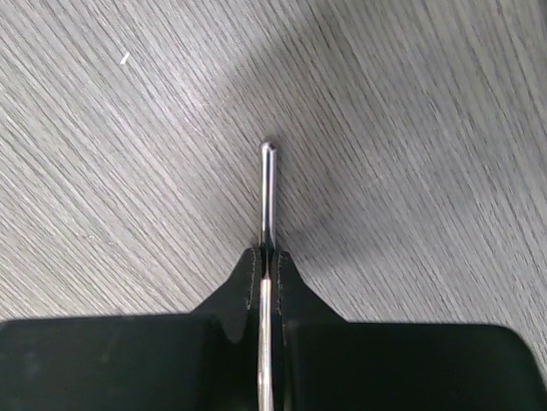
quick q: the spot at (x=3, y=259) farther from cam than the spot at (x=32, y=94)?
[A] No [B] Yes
B
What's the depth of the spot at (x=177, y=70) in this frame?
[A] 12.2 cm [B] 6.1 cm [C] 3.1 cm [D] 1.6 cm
A
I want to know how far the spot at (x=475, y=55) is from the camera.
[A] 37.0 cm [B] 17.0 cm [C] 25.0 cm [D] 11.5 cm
D
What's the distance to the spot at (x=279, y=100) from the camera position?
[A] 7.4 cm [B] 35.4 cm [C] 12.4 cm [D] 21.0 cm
C
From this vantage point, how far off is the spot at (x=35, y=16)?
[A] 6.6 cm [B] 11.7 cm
B
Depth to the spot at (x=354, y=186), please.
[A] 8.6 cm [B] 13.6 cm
B
